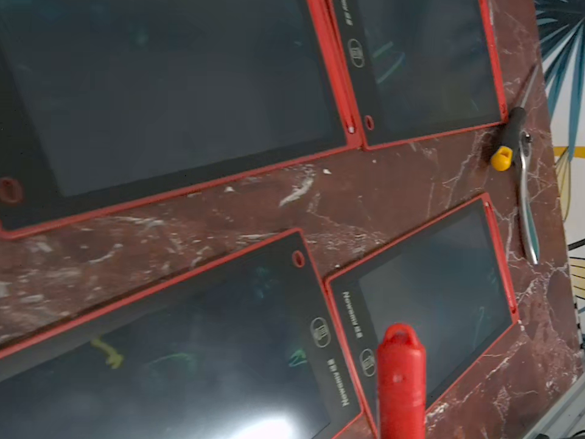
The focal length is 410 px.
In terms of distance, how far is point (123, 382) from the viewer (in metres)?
0.242

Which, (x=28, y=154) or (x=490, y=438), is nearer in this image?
(x=28, y=154)

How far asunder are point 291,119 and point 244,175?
0.053 meters

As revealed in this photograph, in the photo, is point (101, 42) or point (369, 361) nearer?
point (101, 42)

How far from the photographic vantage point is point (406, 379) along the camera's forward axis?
0.237 ft

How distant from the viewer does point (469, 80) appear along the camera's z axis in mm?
407

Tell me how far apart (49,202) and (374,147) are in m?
0.213

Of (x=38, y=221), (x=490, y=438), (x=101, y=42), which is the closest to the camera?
(x=38, y=221)

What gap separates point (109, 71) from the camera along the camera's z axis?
25.5cm

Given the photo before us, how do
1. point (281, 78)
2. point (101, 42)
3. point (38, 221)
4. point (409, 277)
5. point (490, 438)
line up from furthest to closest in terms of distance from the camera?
point (490, 438) > point (409, 277) > point (281, 78) > point (101, 42) > point (38, 221)

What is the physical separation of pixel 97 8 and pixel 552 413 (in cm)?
56.4

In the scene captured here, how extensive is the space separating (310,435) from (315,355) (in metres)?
0.051

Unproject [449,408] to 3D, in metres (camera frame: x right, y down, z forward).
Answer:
(0.148, 0.168, 0.356)

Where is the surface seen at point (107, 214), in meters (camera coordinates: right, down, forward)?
(-0.091, -0.002, 0.247)

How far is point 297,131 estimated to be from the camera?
30.5cm

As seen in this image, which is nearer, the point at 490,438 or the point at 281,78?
the point at 281,78

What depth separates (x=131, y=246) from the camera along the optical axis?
25.4 cm

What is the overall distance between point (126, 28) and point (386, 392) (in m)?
0.249

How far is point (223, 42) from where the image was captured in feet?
0.938

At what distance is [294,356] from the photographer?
0.938 ft

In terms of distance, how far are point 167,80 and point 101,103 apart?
0.037 metres

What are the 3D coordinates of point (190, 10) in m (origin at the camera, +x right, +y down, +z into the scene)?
(-0.056, -0.118, 0.279)

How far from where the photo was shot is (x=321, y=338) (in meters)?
0.296
